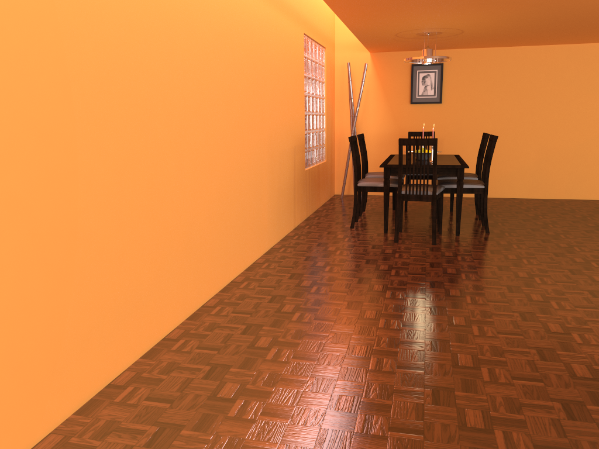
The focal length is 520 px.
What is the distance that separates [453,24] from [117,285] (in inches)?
145

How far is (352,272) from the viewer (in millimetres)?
3258

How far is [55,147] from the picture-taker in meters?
1.60

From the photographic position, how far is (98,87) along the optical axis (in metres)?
1.80

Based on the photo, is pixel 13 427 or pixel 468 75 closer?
pixel 13 427

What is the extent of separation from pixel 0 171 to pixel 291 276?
6.56 feet

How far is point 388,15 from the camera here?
3.95 m

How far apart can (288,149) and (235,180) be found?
1.26 metres

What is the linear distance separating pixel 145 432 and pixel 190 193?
1217 mm

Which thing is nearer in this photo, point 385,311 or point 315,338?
point 315,338

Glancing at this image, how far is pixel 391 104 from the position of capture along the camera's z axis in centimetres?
625

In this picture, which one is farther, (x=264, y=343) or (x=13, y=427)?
(x=264, y=343)

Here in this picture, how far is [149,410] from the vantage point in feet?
5.71

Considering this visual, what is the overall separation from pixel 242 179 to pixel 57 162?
1686mm

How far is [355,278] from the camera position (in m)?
3.14

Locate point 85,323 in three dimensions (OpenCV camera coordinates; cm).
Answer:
(-73, 34, 177)

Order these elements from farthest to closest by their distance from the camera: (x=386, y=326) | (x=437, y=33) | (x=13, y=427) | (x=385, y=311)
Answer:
1. (x=437, y=33)
2. (x=385, y=311)
3. (x=386, y=326)
4. (x=13, y=427)

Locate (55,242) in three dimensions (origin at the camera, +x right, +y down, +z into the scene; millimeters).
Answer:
(-760, 56, 1614)

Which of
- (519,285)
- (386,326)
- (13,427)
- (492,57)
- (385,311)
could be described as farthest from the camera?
(492,57)

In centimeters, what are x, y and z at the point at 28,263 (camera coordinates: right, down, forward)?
(-79, 11, 151)

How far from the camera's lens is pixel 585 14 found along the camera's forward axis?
4.03 m

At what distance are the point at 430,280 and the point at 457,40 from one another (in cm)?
324

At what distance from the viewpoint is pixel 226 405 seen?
1.76 meters
